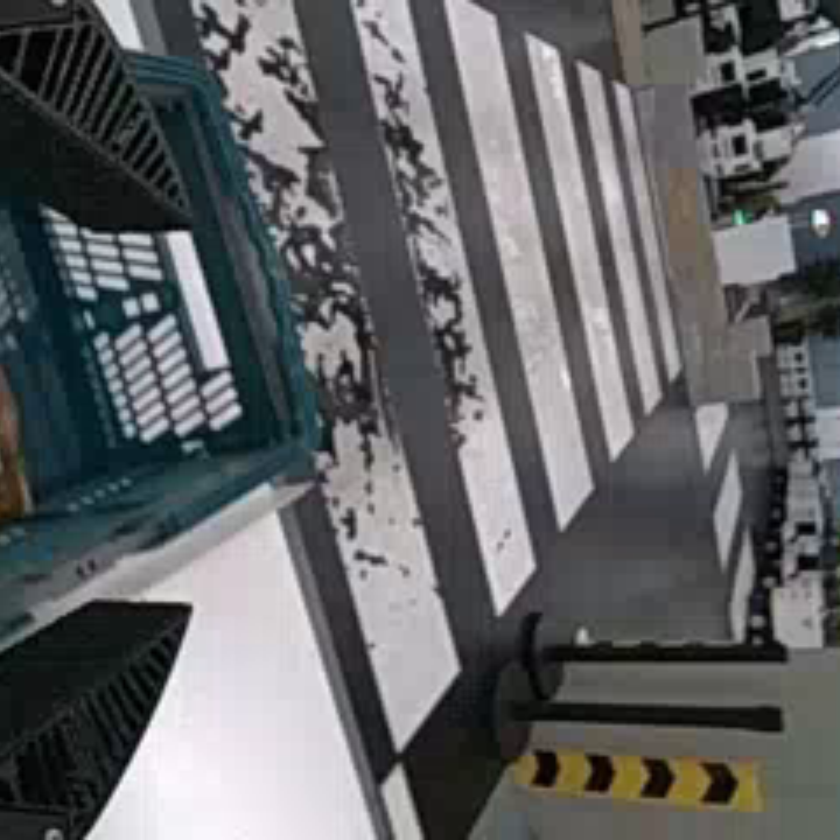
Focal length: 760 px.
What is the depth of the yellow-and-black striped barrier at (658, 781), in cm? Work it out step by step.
True size: about 78.4 cm
Edge pixels: (516, 770), (760, 789)
Size in pixels = sqrt((760 - 516)^2 + (789 - 770)^2) = 245 px
Depth = focal length * true size / size in pixels = 760 * 78.4 / 245 = 243.2 cm
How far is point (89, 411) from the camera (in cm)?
44.9
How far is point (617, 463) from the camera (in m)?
4.197
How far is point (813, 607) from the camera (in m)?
8.548
